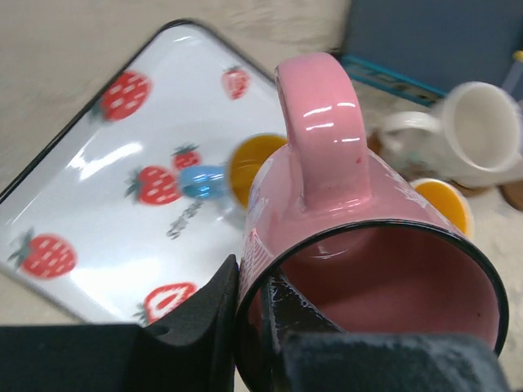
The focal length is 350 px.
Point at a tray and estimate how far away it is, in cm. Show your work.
Location: (95, 233)
Edges: (49, 298), (265, 73)
Size in pixels = sqrt((265 - 49)**2 + (298 - 73)**2) = 312 px
Real size ~ 36.0 cm
Distance = focal length * real size / size in pixels = 350 * 36.0 / 312 = 40.4 cm
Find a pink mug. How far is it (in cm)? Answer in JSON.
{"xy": [372, 253], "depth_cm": 16.6}
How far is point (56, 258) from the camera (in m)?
0.371
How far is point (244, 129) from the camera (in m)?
0.440
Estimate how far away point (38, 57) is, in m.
0.399
